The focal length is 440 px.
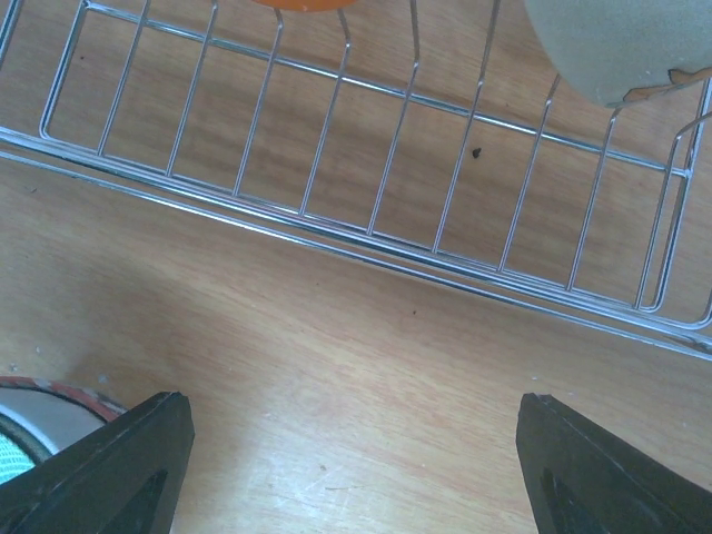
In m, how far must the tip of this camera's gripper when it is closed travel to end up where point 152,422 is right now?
0.04

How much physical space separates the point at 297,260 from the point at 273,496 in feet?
0.37

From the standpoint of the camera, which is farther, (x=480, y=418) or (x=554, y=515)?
(x=480, y=418)

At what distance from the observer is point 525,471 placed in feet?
0.30

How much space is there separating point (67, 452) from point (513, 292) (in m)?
0.19

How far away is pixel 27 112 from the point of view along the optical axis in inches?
8.39

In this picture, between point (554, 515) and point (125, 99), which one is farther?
point (125, 99)

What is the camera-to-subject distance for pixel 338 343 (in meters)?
0.21

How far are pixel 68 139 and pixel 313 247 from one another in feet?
0.43

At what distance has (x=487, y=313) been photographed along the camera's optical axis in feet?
0.70

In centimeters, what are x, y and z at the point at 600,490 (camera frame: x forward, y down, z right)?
(6.5, 3.4, 3.7)

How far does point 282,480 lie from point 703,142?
0.27m

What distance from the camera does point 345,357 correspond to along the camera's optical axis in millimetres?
210

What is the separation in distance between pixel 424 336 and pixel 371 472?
6.9 centimetres

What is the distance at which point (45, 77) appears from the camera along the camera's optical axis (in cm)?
21.4

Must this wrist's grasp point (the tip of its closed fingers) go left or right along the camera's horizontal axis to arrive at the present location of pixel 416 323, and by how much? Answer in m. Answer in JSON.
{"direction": "right", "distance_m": 0.030}

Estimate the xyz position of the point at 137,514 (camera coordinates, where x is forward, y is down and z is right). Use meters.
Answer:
(0.079, 0.046, -0.039)

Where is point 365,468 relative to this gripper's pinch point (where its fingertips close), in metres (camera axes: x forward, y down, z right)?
(0.112, 0.064, 0.005)

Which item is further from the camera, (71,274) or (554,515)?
(71,274)

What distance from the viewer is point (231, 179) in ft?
0.70

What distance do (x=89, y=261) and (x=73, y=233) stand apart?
16mm

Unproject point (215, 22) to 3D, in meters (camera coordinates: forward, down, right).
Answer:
(0.217, -0.121, -0.069)

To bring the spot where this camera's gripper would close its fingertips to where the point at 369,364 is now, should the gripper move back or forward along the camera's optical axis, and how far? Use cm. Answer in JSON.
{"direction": "forward", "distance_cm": 11.4}

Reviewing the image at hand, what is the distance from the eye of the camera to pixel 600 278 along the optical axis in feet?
0.70

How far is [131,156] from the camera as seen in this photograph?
0.698 feet
